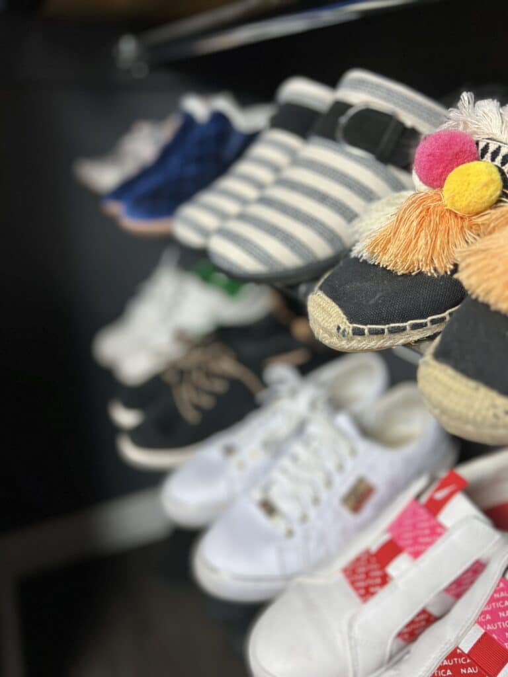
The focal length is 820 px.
Query: Calculate the distance from the orange tassel at (423, 236) to the striped slip-on shoe at (329, 184).
Result: ~13.5 centimeters
Query: need width of the black sneaker with laces at (210, 390)
Result: ~9.5 centimeters
